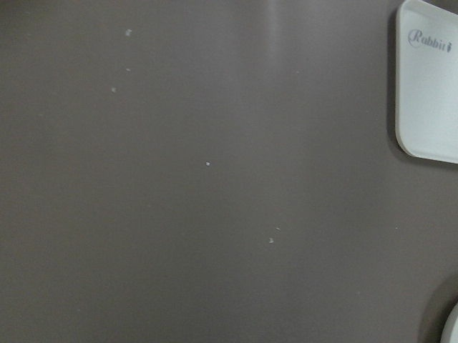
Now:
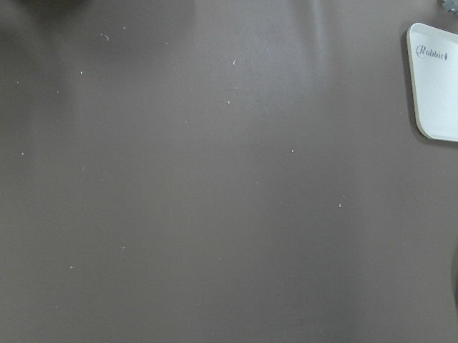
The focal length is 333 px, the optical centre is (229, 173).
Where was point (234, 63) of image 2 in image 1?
[129, 35]
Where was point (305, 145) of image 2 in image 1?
[227, 157]
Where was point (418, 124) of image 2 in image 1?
[397, 136]
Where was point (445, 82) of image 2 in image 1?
[443, 81]
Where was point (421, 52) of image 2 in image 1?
[415, 39]
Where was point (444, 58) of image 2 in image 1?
[447, 50]
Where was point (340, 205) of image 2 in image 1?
[271, 240]
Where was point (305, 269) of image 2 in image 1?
[205, 328]
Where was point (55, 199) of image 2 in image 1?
out of view
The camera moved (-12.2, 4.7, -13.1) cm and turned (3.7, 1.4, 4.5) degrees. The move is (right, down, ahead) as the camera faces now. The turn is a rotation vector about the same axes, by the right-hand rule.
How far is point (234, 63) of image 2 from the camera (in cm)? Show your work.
In image 1: (129, 35)
Lens distortion: small
Without the rotation = (129, 35) rotated by (-3.7, -1.4, -4.5) degrees = (113, 67)
Disparity in x = 113 - 234 = -121 px
Pixels from centre = 113 - 229 = -116 px
Depth = (focal length * move right - pixels from centre * move ahead) / disparity = (333 * (-12.2) - (-116) * (-13.1)) / (-121) = (-4062.6 - 1519.6) / (-121) = -5582.2 / (-121) = 46.1 cm
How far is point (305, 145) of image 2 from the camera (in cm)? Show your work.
In image 1: (227, 157)
Lens distortion: small
Without the rotation = (227, 157) rotated by (-3.7, -1.4, -4.5) degrees = (218, 179)
Disparity in x = 218 - 305 = -87 px
Pixels from centre = 218 - 229 = -11 px
Depth = (focal length * move right - pixels from centre * move ahead) / disparity = (333 * (-12.2) - (-11) * (-13.1)) / (-87) = (-4062.6 - 144.1) / (-87) = -4206.7 / (-87) = 48.4 cm
